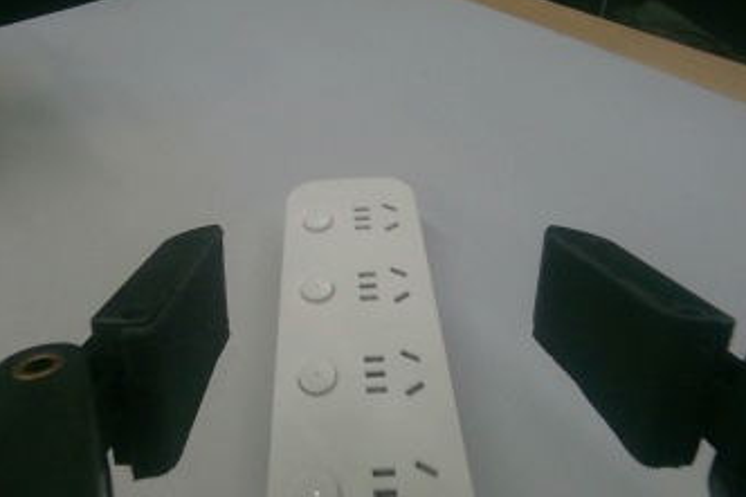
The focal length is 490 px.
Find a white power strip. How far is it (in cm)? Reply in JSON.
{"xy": [365, 423], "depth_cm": 17.2}
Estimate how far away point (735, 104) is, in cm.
35.5
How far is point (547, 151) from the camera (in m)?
0.33
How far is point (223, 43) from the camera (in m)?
0.46
